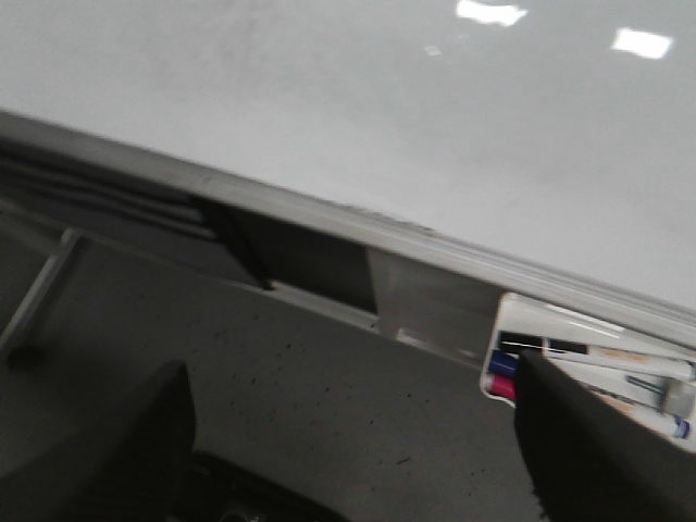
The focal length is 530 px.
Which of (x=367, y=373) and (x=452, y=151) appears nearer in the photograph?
(x=452, y=151)

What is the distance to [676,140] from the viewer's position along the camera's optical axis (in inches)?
8.84

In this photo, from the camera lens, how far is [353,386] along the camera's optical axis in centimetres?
107.2

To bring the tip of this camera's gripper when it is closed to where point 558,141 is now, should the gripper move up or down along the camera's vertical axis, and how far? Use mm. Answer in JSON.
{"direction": "up", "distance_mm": 80}

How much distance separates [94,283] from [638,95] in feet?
4.007

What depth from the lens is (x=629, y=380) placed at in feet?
1.309

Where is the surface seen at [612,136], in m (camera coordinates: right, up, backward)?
(0.112, 0.049, -0.232)

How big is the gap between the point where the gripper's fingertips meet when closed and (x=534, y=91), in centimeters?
17.3

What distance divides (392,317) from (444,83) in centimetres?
36.8

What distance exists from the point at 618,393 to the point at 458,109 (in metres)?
0.273

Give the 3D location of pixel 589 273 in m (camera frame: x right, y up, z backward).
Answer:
(0.117, -0.012, -0.264)

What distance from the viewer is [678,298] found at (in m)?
0.256

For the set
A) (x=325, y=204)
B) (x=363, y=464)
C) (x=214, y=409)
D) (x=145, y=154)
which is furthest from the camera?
(x=214, y=409)

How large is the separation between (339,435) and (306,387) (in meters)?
0.115

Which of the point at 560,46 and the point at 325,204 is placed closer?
the point at 560,46

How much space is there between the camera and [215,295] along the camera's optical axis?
1173 millimetres

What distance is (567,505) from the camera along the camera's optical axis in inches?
3.49

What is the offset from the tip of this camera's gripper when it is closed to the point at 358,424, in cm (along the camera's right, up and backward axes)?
(1.1, -31.0, -92.6)

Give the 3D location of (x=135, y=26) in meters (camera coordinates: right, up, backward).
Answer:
(-0.114, 0.117, -0.282)

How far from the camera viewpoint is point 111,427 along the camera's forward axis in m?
0.085

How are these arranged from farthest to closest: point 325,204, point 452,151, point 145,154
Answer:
point 145,154 > point 325,204 > point 452,151

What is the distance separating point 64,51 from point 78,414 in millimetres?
1009

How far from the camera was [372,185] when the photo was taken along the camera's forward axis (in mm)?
281

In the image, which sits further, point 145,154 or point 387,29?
point 145,154

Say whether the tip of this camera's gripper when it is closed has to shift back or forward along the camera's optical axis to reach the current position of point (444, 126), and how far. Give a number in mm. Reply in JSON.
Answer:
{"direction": "forward", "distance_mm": 137}

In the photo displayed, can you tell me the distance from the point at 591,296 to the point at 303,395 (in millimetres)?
879

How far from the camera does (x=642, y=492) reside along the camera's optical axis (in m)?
0.066
